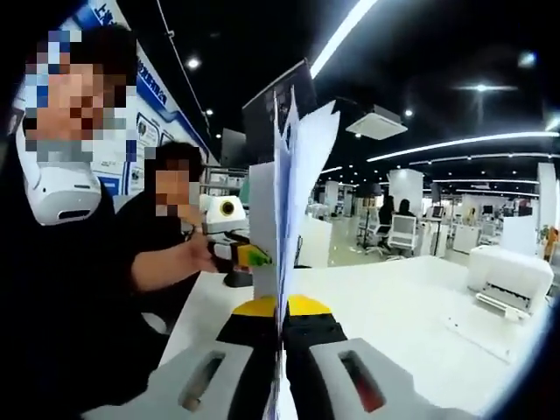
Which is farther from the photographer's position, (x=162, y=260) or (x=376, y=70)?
(x=376, y=70)

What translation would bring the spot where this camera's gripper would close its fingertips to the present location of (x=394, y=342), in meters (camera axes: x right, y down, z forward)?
(0.209, 0.197, 0.111)

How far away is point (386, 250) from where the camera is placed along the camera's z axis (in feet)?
10.50

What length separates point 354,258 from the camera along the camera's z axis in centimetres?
325.2

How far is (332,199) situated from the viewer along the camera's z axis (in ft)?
16.76

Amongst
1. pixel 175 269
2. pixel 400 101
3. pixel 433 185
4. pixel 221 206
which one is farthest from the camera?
pixel 433 185

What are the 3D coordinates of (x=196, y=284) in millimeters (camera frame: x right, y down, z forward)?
(-238, 205, 454)

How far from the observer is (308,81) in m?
0.60

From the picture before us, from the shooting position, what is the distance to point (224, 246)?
26.0 cm

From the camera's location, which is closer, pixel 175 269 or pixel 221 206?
pixel 221 206

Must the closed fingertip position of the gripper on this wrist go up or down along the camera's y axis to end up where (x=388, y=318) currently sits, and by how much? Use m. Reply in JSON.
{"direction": "down", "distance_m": 0.193}

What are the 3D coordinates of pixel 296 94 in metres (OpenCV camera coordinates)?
(0.065, -0.496, 0.663)

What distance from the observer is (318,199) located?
520.0 centimetres

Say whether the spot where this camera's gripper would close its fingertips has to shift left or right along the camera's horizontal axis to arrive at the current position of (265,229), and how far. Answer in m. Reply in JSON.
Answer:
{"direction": "left", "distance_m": 0.030}

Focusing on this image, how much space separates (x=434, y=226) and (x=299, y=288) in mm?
3566

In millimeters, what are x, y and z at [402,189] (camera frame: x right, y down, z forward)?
(3928, -744, 5011)

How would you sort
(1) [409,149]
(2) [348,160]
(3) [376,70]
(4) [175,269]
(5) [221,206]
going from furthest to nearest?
1. (2) [348,160]
2. (1) [409,149]
3. (3) [376,70]
4. (4) [175,269]
5. (5) [221,206]

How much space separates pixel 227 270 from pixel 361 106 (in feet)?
11.46

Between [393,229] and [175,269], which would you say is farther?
[393,229]

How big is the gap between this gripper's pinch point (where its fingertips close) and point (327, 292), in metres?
0.41

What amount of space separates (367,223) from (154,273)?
13.535ft

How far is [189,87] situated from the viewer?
7.817ft

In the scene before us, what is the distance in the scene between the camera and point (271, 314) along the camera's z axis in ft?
0.29

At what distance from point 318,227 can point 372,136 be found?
8.387 ft

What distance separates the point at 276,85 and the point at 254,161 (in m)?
0.96

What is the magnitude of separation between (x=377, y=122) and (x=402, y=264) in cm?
287.6

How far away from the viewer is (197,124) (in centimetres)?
374.4
